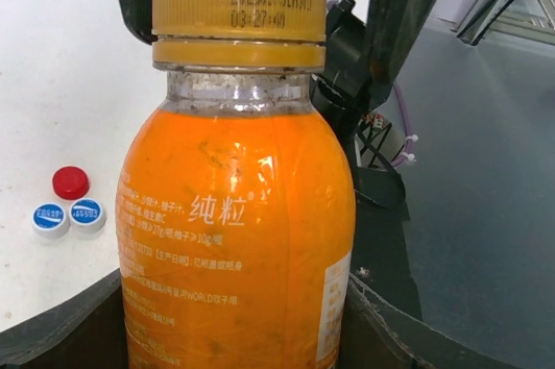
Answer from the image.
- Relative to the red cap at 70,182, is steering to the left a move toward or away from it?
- Toward.
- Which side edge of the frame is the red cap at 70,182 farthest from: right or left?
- Right.
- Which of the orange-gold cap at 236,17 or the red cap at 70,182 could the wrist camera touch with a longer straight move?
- The red cap.
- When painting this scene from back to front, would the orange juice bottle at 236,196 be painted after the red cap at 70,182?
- Yes.
